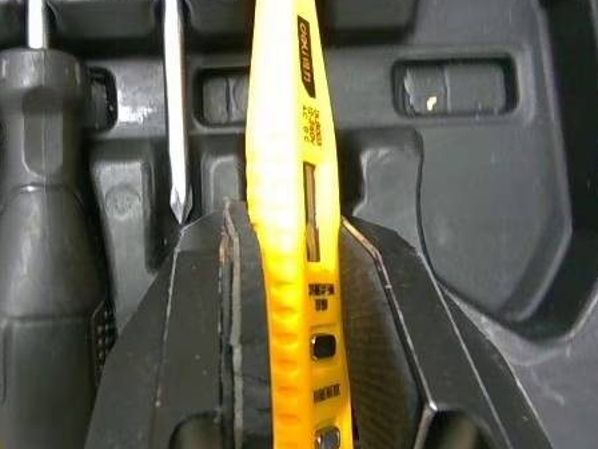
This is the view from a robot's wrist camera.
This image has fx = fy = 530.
How far does the spot at (214,336) lie from the point of view of this shot?
6 centimeters
depth of the spot at (32,418) relative to the spot at (207,304), how much more
[1] 2 centimeters
[2] 4 centimeters
1
Estimate, in the real 3D scene, the distance from the spot at (190,173) to the spot at (366,139).
[1] 7 centimeters
[2] 13 centimeters
[3] 2 centimeters
[4] 4 centimeters
4
